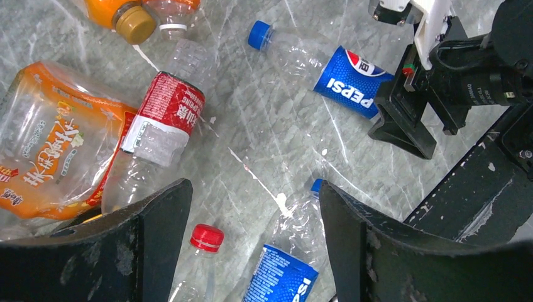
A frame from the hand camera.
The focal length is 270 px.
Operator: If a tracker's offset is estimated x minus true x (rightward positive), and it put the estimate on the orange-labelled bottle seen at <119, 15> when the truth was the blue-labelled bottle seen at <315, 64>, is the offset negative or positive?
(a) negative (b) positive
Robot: a
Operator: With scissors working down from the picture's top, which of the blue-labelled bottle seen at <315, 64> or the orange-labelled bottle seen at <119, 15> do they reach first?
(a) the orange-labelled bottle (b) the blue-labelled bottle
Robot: a
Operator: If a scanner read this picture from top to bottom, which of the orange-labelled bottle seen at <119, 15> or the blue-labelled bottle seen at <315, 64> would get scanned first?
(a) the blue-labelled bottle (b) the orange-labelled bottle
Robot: b
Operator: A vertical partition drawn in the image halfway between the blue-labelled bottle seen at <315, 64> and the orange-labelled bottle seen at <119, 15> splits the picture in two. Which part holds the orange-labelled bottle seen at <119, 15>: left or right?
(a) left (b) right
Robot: a
